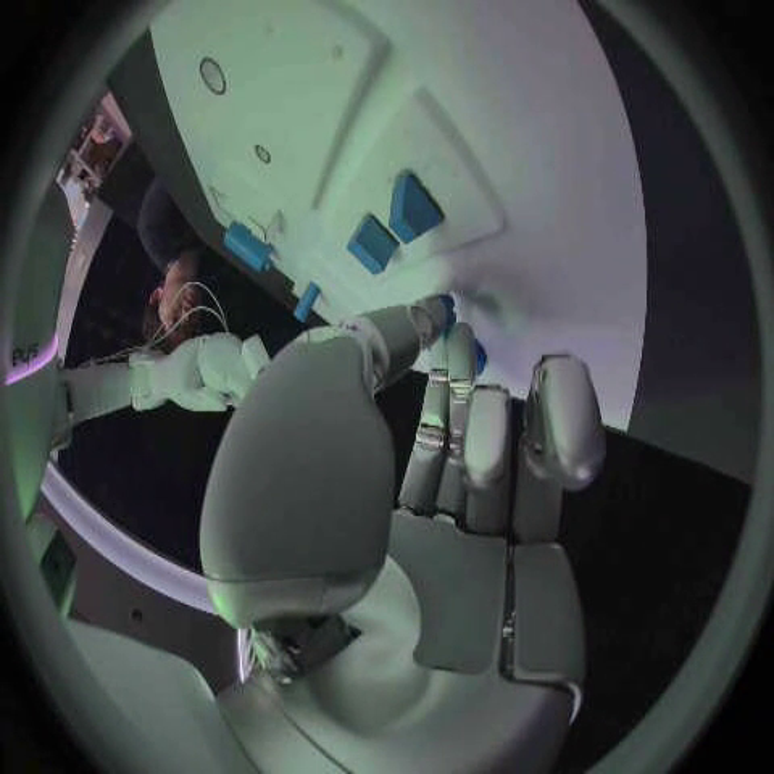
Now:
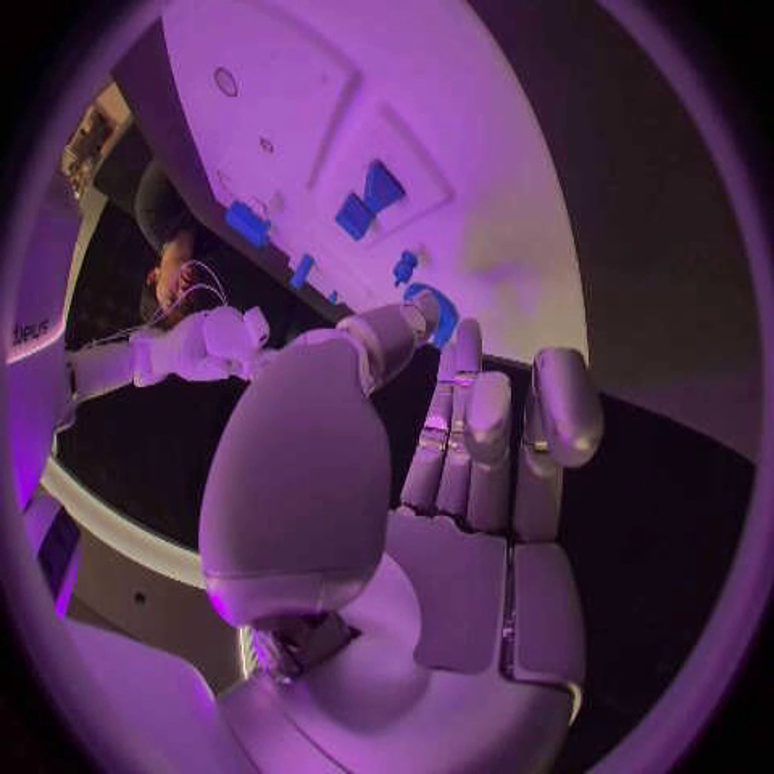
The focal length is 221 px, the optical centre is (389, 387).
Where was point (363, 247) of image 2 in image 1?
[379, 279]
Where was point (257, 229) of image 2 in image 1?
[257, 253]
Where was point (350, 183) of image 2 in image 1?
[368, 201]
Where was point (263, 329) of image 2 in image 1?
[262, 361]
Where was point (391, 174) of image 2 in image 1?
[426, 192]
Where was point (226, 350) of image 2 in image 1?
[223, 382]
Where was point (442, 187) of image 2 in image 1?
[495, 213]
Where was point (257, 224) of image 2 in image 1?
[257, 247]
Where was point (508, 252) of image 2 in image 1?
[564, 297]
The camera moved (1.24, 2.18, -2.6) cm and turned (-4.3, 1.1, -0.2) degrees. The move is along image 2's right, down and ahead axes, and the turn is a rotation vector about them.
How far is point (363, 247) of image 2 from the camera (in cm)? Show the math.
In image 1: (379, 279)
Lens distortion: too large to triangulate
Estimated depth: about 18.0 cm
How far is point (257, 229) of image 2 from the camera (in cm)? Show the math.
In image 1: (257, 253)
Lens distortion: too large to triangulate
Estimated depth: about 22.8 cm
